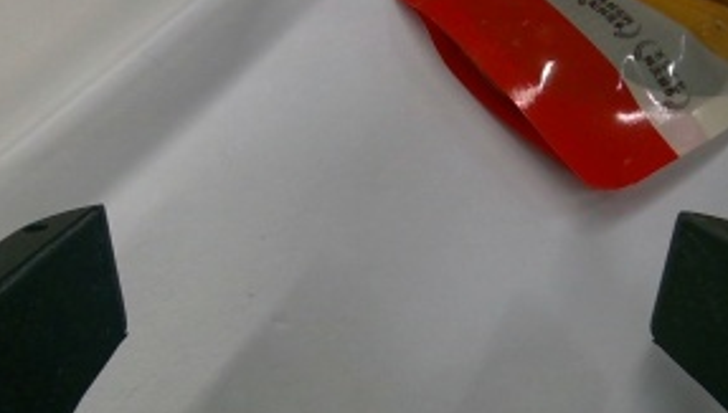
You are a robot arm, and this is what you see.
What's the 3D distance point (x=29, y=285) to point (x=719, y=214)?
13.2 centimetres
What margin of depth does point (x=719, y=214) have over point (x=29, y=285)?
5.4 centimetres
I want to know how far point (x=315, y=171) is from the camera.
14.3 centimetres
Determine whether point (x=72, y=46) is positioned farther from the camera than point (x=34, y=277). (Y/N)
Y
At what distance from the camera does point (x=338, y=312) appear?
12.3 centimetres
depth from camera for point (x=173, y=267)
13.5 centimetres
